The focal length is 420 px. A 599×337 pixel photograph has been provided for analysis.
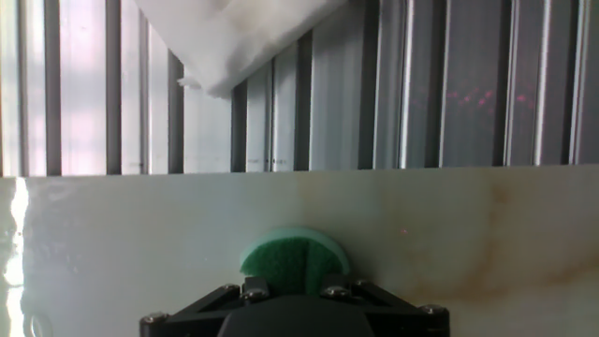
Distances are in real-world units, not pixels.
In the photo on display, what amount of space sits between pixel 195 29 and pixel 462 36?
156 millimetres

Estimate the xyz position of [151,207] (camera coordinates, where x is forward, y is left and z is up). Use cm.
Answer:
(27.0, 9.7, -2.7)

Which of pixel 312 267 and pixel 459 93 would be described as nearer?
pixel 312 267

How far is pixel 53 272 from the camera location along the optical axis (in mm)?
277

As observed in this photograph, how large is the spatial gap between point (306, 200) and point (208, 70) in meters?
0.097

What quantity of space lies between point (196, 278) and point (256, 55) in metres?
0.145

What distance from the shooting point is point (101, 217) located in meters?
0.273

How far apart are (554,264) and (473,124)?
99 mm

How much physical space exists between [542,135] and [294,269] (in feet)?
0.557

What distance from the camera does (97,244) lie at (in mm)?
274

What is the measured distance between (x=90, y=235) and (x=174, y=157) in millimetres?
75

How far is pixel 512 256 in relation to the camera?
260 mm

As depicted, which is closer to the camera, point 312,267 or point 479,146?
point 312,267

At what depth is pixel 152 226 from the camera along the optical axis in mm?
271

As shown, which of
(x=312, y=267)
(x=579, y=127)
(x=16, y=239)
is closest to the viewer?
(x=312, y=267)

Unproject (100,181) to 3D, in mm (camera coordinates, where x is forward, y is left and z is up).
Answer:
(271, 129, -10)

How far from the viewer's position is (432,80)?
0.256 metres

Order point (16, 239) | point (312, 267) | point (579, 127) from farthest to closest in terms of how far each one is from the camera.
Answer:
point (16, 239), point (579, 127), point (312, 267)

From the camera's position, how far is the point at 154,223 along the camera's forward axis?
0.271 m

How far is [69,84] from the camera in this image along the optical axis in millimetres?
269

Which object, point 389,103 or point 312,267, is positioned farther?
point 389,103

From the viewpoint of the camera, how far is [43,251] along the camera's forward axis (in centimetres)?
27.6

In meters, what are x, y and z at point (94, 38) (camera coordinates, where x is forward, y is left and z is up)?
(0.265, 0.130, 0.079)
